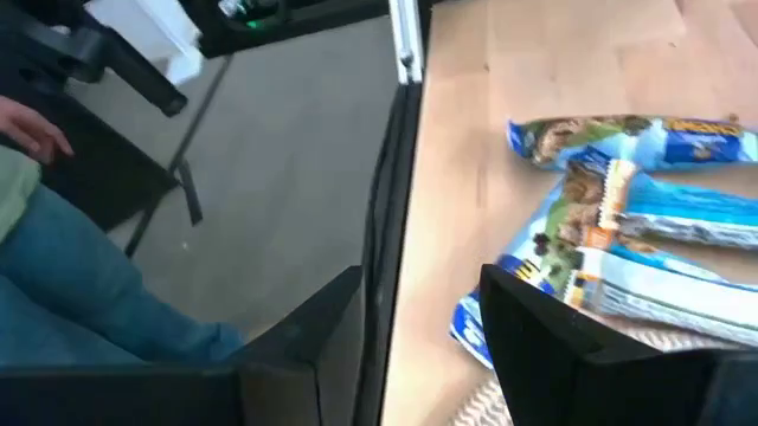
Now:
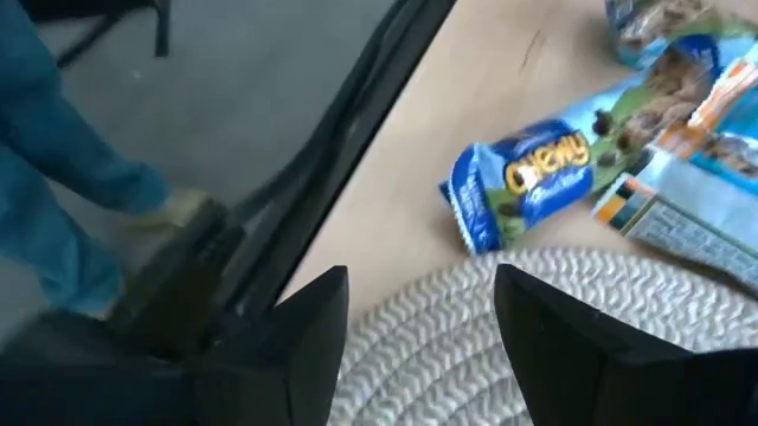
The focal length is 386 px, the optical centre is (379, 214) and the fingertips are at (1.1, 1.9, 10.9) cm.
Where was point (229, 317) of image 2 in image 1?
out of view
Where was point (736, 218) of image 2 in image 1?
[654, 285]
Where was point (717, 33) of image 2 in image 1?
[597, 136]
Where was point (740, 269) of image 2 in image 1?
[673, 319]
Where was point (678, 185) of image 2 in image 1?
[609, 269]
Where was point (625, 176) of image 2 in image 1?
[575, 272]
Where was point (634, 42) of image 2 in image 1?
[545, 160]
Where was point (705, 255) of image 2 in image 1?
[648, 315]
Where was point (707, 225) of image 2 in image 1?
[638, 295]
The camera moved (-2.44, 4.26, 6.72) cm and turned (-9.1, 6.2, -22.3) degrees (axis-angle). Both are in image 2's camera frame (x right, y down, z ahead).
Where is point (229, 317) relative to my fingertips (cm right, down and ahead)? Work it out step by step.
In image 1: out of view, so can't triangulate
Depth by eye ≈ 13.3 cm
Right of the camera = (x − centre x) × depth / focal length = (229 − 379) × 13.3 / 386 = -5.2 cm
Down from the camera = (y − centre y) × depth / focal length = (317 − 214) × 13.3 / 386 = 3.5 cm
Offset = (right, down, depth) − fingertips = (-5.2, 3.5, 13.3) − (1.1, 1.9, 10.9) = (-6.3, 1.6, 2.4) cm
Between the fingers? no
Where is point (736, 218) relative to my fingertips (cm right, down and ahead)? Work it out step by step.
In image 1: (654, 285)
Lens distortion: small
With the camera's turn undone = (654, 285) rotated by (9.1, -6.2, 22.3) degrees = (557, 304)
Parallax in x = 557 − 736 = -179 px
Pixels from centre = 557 − 379 = 178 px
Depth = (focal length × move right − pixels from centre × move ahead) / parallax = (386 × (-2.44) − 178 × 6.72) / (-179) = (-941.84 − 1196.16) / (-179) = -2138 / (-179) = 11.9 cm
Right of the camera ≈ 11.2 cm
Down from the camera ≈ 0.1 cm
Offset = (right, down, depth) − fingertips = (11.2, 0.1, 11.9) − (1.1, 1.9, 10.9) = (10.1, -1.8, 1.0) cm
Between the fingers? no
